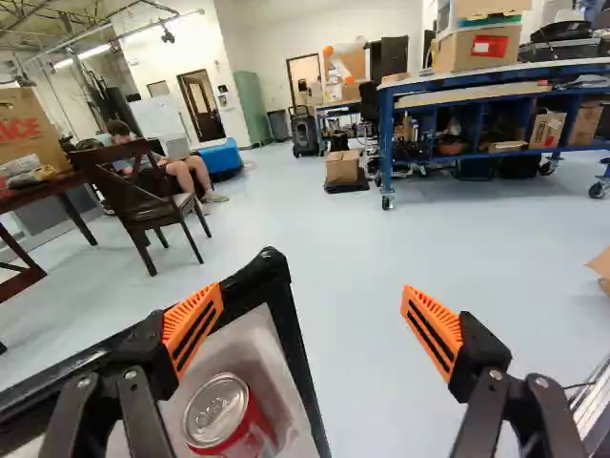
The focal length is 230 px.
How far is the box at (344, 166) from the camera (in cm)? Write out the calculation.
Actual size ~ 38.1 cm
Endpoints: (326, 166), (357, 166)
Apparent size = 357 - 326 = 31 px
Depth = focal length * actual size / apparent size = 230 * 38.1 / 31 = 282.7 cm
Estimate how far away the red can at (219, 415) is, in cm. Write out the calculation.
Actual size ~ 6.3 cm
Endpoints: (184, 415), (263, 415)
Apparent size = 263 - 184 = 79 px
Depth = focal length * actual size / apparent size = 230 * 6.3 / 79 = 18.3 cm
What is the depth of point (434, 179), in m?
2.67
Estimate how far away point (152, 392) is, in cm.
9.5
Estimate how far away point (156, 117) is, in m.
6.08
